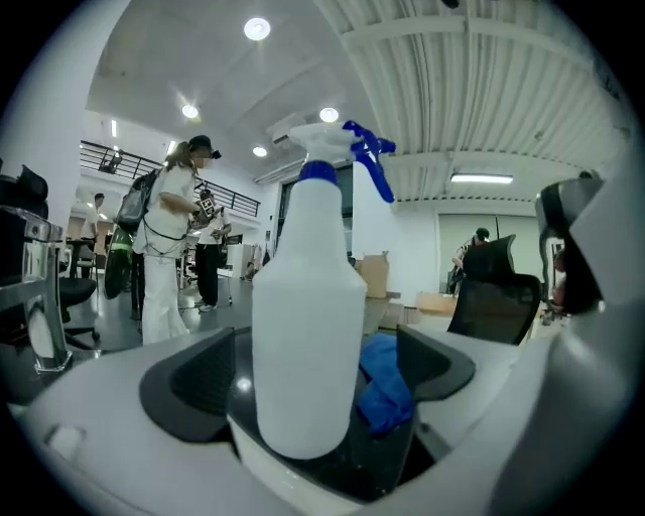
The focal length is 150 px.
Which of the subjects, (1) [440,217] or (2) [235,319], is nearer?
(2) [235,319]

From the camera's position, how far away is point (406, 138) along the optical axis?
5.430 ft

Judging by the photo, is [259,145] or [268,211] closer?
[259,145]

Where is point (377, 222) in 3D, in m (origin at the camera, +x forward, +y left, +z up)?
(4.022, -1.512, 0.941)

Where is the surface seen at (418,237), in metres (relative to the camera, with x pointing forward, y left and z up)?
(3.473, -2.433, 0.477)

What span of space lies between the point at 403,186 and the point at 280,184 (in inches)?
200.70

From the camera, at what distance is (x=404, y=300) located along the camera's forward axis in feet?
11.455

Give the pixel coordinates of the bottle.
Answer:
(307,332)

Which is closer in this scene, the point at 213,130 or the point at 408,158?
the point at 408,158

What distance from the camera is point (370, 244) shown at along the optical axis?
4079 mm

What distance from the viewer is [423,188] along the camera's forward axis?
2841 mm

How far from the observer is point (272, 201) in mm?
6181

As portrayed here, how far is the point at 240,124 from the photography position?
377.8 centimetres

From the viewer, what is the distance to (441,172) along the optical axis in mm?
2171

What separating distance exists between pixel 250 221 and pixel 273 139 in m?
3.418

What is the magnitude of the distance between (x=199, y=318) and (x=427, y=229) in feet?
15.457

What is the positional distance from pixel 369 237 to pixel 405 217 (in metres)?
1.115

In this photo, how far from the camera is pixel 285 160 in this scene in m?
5.493
